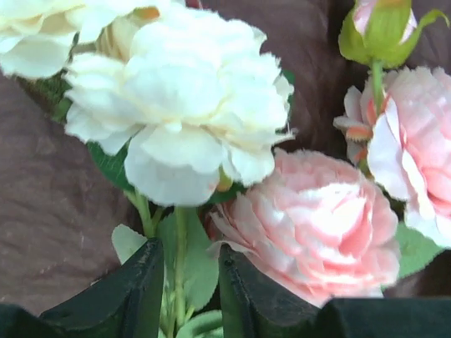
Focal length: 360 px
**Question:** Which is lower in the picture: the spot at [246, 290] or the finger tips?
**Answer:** The spot at [246, 290].

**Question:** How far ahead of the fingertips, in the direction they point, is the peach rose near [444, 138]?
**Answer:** Roughly 1.4 cm.

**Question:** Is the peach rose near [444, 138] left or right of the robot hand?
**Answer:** Right.

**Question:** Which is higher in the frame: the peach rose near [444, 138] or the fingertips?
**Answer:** The peach rose near [444, 138].

